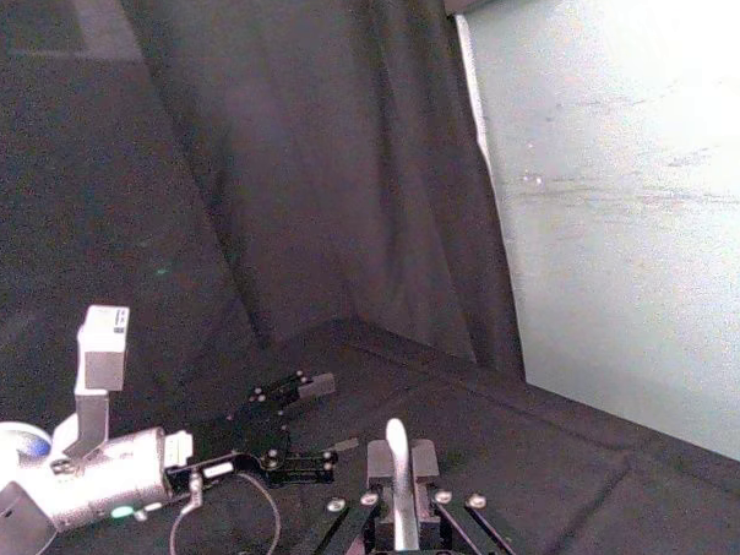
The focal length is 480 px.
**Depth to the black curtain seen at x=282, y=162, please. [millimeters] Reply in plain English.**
The black curtain seen at x=282, y=162 has a depth from the camera of 818 mm.

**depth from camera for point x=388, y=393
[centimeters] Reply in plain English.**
Relative to the camera, point x=388, y=393 sits at a depth of 63.0 cm.

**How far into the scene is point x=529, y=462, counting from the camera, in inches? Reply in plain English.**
Point x=529, y=462 has a depth from the camera of 18.0 in.

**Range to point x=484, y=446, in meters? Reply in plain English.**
Seen from the camera, point x=484, y=446 lies at a depth of 0.492 m.

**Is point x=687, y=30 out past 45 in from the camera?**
No

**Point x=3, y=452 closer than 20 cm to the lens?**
No

